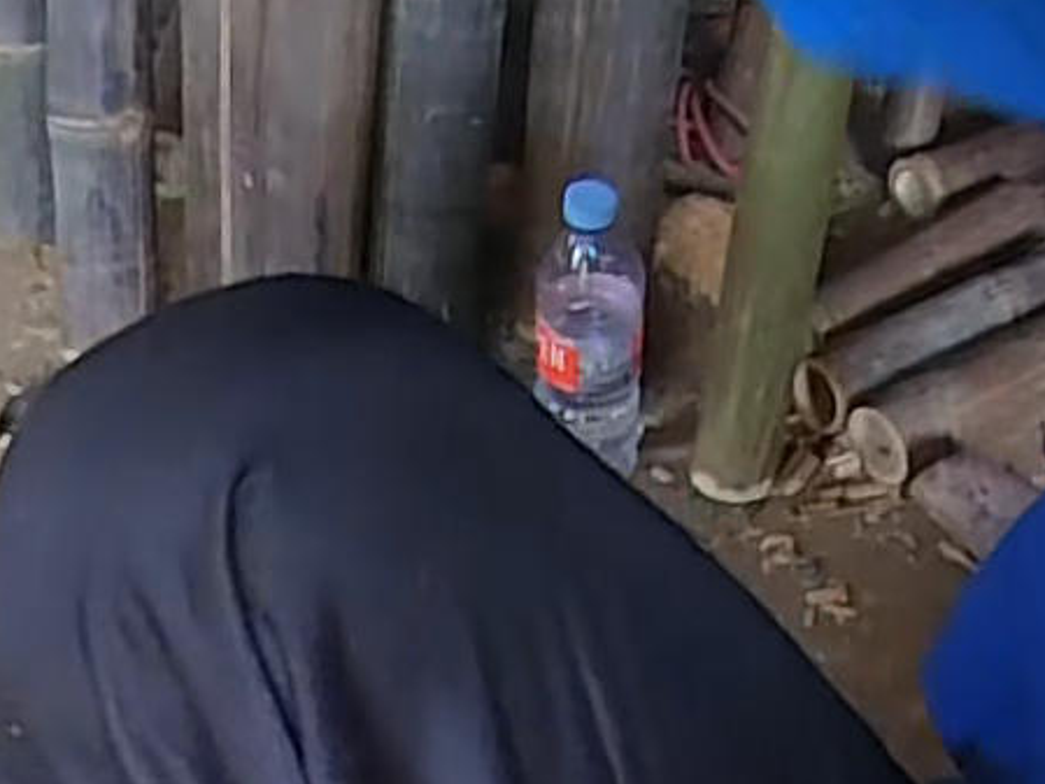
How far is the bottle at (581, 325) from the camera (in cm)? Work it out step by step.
Edge pixels: (606, 179), (600, 459)
Actual size ~ 18.2 cm
Size in the image = sqrt((606 - 600)**2 + (459 - 179)**2) = 280 px
Focal length ~ 1420 px
Distance from the camera = focal length * actual size / size in the image = 1420 * 18.2 / 280 = 92.3 cm
